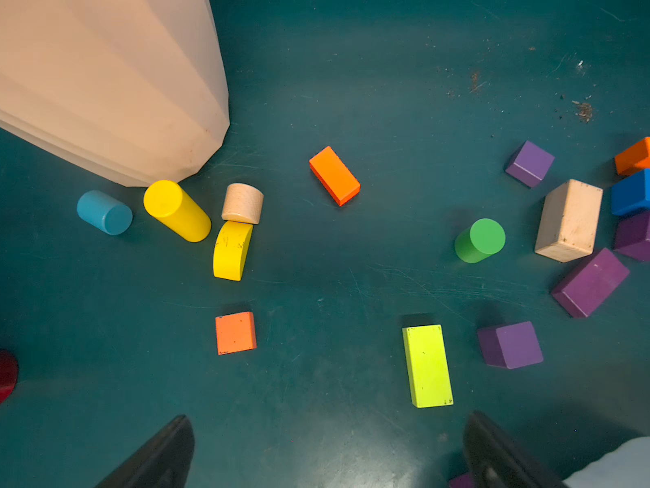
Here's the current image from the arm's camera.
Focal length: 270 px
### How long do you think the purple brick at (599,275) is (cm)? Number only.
6.1

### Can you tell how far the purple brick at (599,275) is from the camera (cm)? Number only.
23.7

